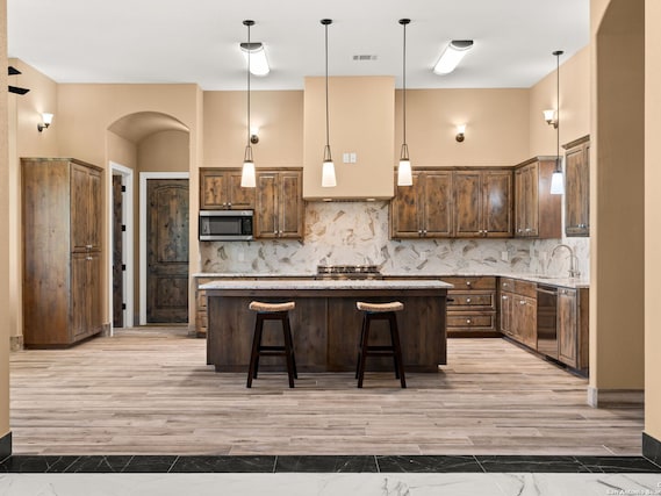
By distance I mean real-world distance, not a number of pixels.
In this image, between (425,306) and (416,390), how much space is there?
37.2 inches

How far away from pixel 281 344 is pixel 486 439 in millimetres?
2362

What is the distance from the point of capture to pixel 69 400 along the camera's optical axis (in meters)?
4.76

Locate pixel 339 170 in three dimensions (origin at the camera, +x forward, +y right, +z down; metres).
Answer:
(7.77, 0.12, -0.98)

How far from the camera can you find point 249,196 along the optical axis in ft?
26.7

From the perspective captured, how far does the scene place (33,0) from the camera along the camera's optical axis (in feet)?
17.5

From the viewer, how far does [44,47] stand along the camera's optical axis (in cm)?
661

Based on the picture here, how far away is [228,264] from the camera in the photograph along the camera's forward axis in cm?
842

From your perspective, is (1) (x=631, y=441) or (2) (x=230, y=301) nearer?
(1) (x=631, y=441)

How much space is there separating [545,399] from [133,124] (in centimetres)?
644

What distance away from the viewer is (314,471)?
325 cm

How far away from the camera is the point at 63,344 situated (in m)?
7.02

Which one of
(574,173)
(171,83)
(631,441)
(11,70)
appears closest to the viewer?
(631,441)

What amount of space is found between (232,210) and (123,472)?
5121 millimetres

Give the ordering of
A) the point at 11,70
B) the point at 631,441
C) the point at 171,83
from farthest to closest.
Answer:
the point at 171,83, the point at 11,70, the point at 631,441

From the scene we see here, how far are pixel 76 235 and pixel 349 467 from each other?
5079mm

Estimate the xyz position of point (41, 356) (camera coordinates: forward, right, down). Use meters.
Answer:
(6.61, -3.08, 1.15)

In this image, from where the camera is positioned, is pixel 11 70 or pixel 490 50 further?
pixel 490 50

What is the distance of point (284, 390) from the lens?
5.01 meters

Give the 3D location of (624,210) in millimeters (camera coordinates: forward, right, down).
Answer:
(4490, 2144, -271)

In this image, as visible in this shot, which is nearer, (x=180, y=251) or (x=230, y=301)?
(x=230, y=301)

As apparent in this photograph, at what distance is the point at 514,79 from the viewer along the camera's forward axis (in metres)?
7.93

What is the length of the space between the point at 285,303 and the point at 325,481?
2449mm
